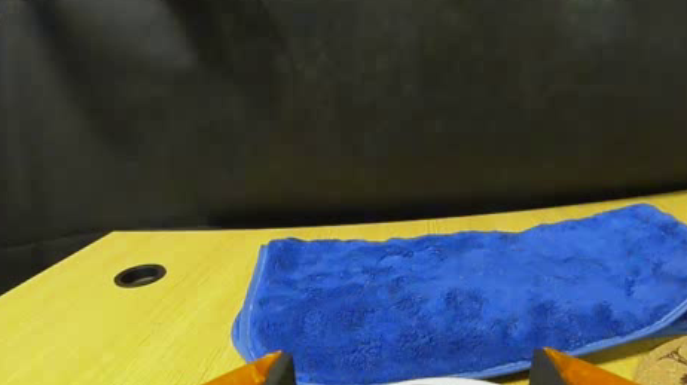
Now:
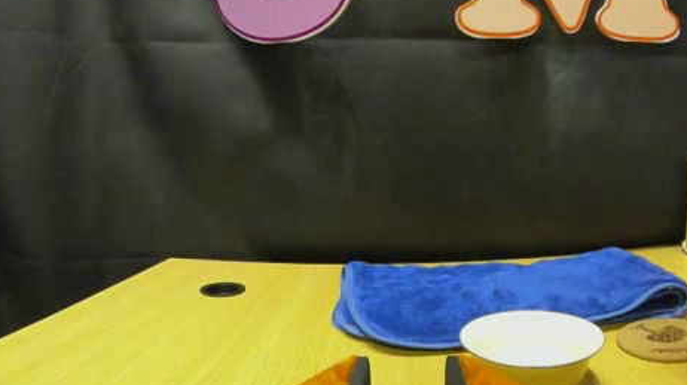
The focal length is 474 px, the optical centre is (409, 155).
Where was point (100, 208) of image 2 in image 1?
[32, 186]
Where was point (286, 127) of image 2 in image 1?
[210, 63]
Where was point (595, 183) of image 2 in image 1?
[618, 109]
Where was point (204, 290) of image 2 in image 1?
[119, 279]
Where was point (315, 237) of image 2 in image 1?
[269, 194]
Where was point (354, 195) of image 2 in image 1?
[299, 143]
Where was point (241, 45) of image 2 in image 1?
out of view
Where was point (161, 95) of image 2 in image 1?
[73, 50]
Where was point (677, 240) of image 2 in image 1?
out of view
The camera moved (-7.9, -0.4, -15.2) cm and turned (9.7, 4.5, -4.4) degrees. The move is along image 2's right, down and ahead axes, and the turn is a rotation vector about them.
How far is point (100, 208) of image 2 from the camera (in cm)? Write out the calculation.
Same point in image 1: (32, 186)
Lens distortion: too large to triangulate
Depth by eye ≈ 55.9 cm
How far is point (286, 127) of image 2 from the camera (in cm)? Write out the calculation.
Same point in image 1: (210, 63)
Lens distortion: too large to triangulate
Depth by eye ≈ 59.8 cm
